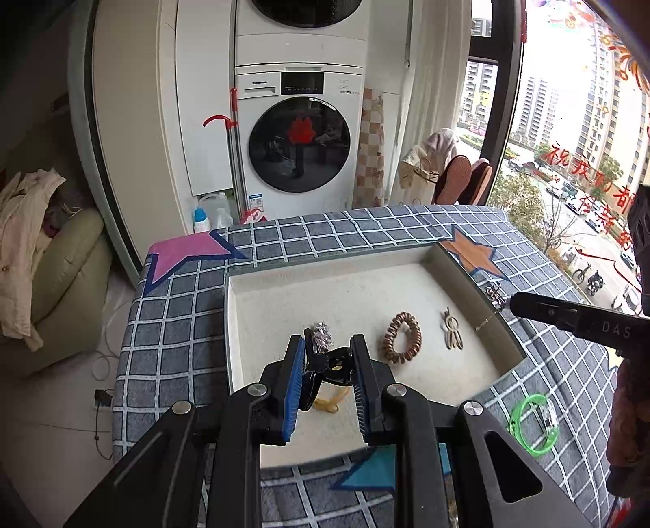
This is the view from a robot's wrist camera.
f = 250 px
How far does the camera sit from the black clip @ (335, 364)?
roughly 12.0 centimetres
In three-dimensional space, how far apart are pixel (298, 139) and the tray @ (244, 325)?
roughly 104.1 centimetres
Is pixel (533, 301) further back in the scene than the tray @ (244, 325)? Return a boolean.
false
How far into the scene is pixel (362, 471), counting from the camera?
roughly 16.0 centimetres
What's the distance between pixel (533, 301) and the black clip @ (335, 364)?
roughly 14.8 centimetres
